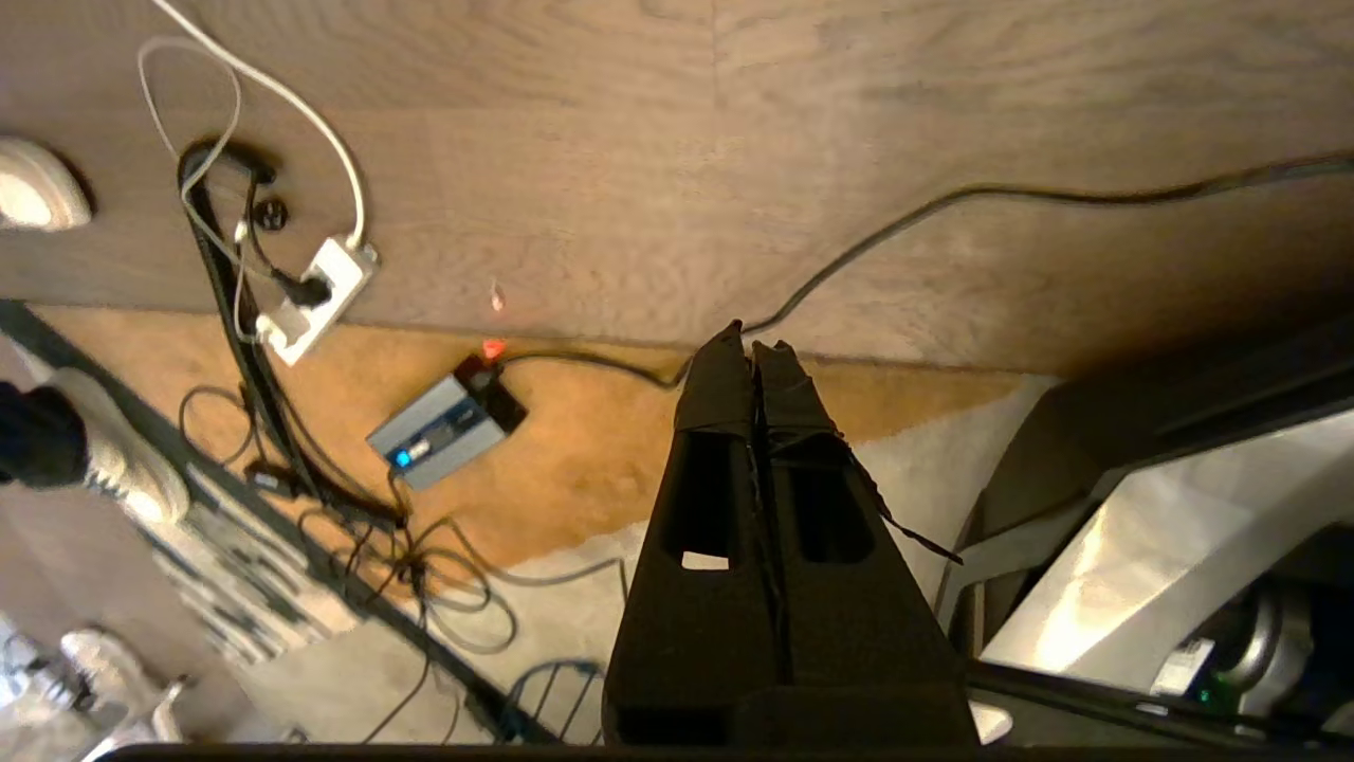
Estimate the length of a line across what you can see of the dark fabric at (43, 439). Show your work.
True size ≈ 15.8 cm
Edge pixels: (43, 387), (43, 487)
Size in pixels = 487 − 387 = 100 px
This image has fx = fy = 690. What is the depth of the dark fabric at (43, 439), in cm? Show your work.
Depth = focal length × true size / size in pixels = 690 × 15.8 / 100 = 109.0 cm
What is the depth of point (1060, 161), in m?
0.55
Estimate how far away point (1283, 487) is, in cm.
36.7
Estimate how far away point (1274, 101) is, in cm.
48.2
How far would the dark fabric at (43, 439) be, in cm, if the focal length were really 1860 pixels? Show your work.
Depth = focal length × true size / size in pixels = 1860 × 15.8 / 100 = 293.9 cm
